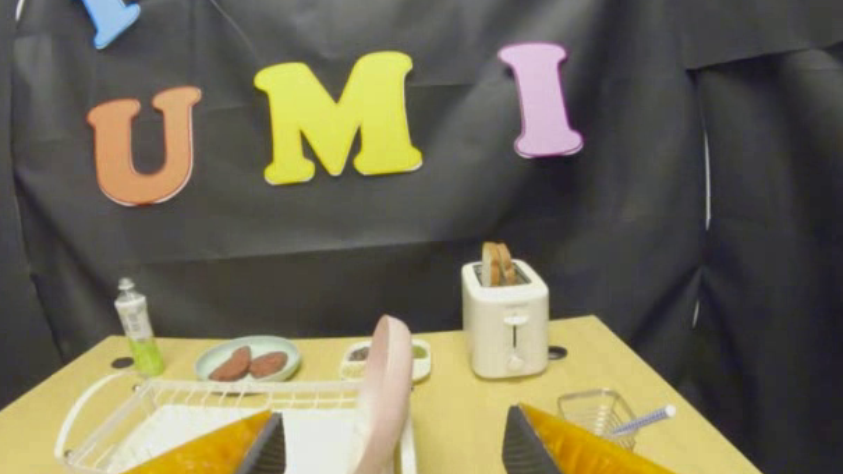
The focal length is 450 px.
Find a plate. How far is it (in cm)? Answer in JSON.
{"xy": [265, 343], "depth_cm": 81.6}
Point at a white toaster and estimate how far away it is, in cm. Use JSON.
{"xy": [500, 308], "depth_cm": 62.2}
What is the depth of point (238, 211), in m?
0.90
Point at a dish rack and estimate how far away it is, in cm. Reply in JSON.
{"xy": [172, 409], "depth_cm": 56.1}
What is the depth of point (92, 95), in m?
0.84
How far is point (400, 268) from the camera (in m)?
0.93
